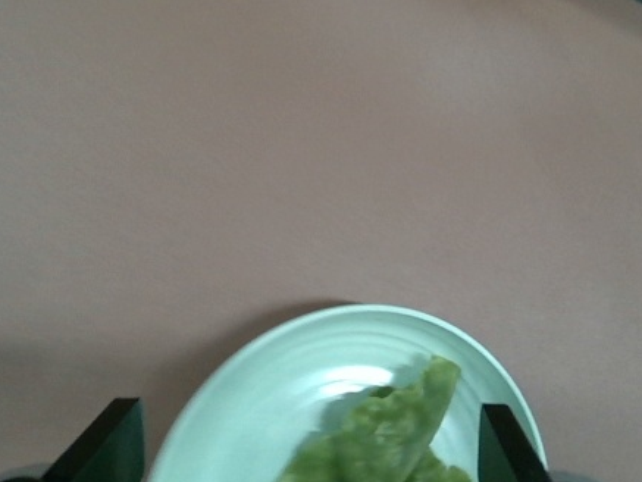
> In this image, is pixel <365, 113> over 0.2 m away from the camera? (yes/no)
yes
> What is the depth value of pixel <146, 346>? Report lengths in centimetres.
about 25.8 cm
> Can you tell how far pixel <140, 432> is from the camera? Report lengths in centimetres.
about 15.6 cm
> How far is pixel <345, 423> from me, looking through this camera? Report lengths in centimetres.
about 27.1 cm
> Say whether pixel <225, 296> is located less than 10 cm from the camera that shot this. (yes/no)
no
